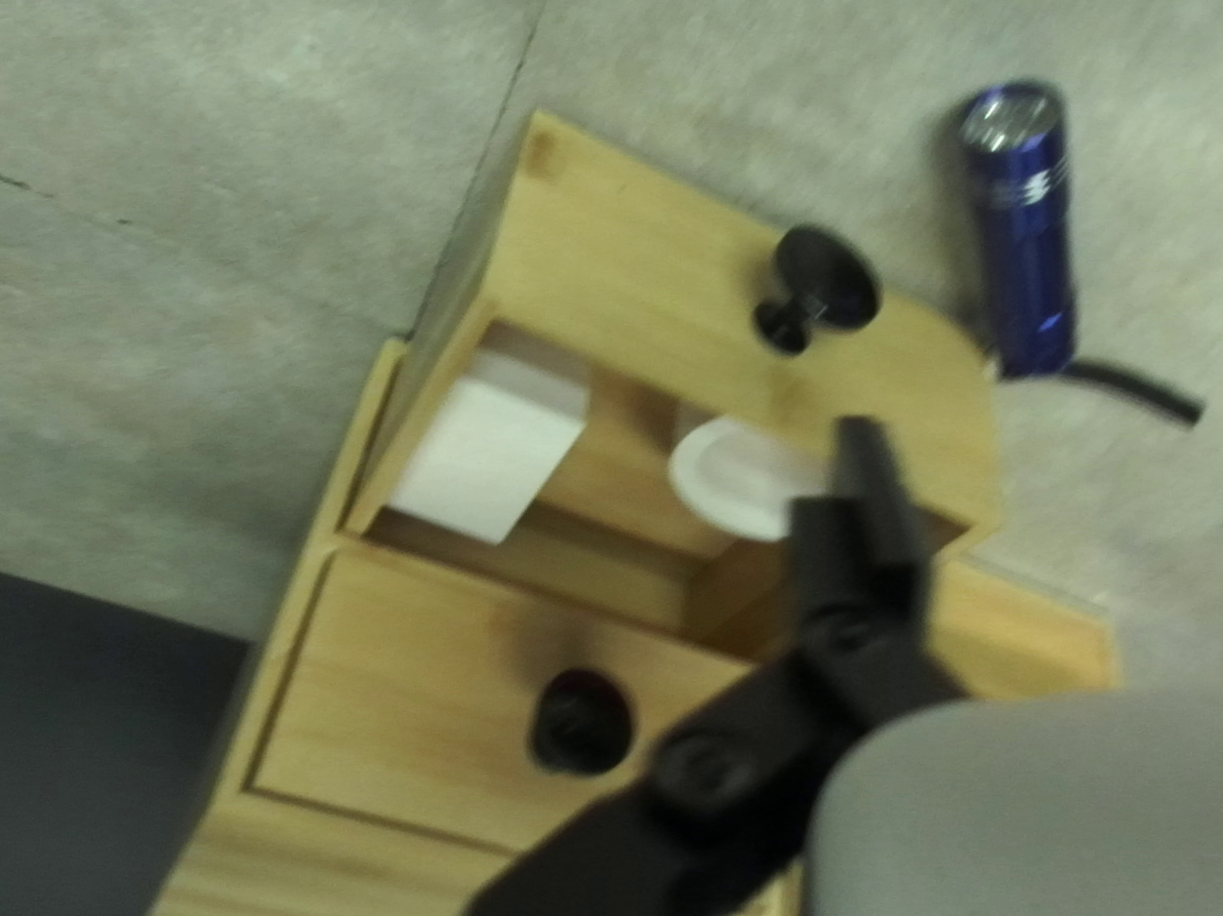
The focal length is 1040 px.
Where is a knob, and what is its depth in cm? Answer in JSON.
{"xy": [824, 279], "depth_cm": 25.6}
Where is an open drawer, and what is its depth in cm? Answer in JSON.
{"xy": [637, 264], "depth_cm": 26.1}
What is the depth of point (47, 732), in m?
0.541
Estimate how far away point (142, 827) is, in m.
0.539
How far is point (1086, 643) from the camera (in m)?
0.443
